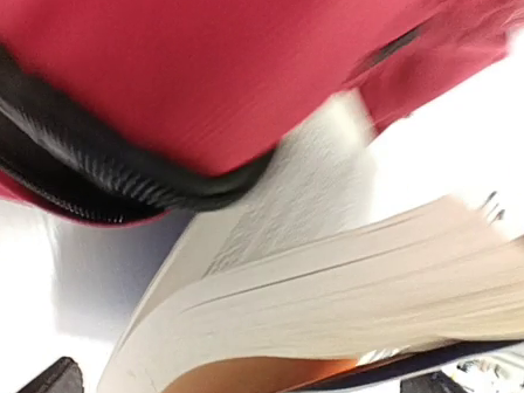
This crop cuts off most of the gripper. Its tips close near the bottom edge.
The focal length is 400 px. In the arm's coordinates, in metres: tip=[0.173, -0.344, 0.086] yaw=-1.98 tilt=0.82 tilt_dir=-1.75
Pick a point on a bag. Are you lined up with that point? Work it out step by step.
Bag: at (97, 66)
Where the gripper would land if lowered straight down: (104, 273)
Gap right in the picture: about -0.024 m
Gap up in the picture: about 0.077 m
Picture right, in the arm's axes = (cos(yaw), sin(yaw)) = (cos(-1.98), sin(-1.98)) = (-0.398, -0.917)
Picture up, in the arm's axes = (-sin(yaw), cos(yaw)) = (0.917, -0.398)
Move = gap right * picture right + gap up * picture up = -0.024 * (-0.398, -0.917) + 0.077 * (0.917, -0.398) = (0.080, -0.009) m
Goal = tip + move = (0.173, -0.344) + (0.080, -0.009) = (0.253, -0.353) m
Length of the move = sqrt(0.080^2 + (-0.009)^2) = 0.081 m
Lined up (within 0.02 m)? 0.081 >= 0.02, so no
